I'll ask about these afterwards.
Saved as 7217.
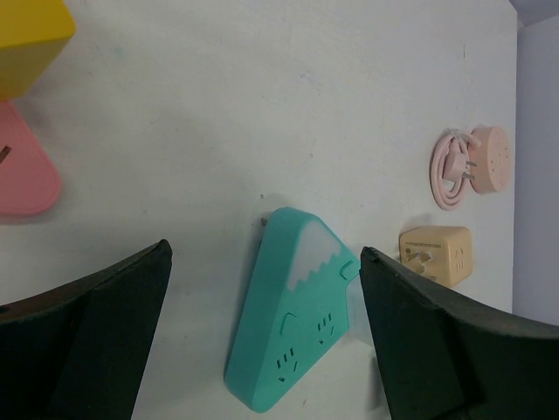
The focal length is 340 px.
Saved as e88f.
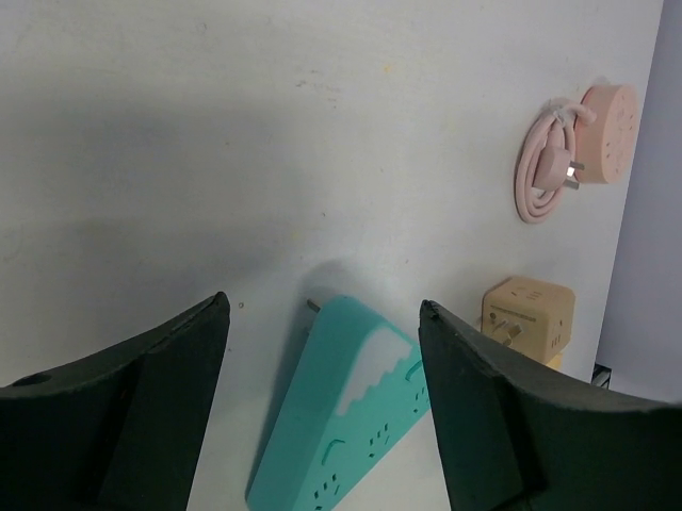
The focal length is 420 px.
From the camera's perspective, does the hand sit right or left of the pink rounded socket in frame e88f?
left

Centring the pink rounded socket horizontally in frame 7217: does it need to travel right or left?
right

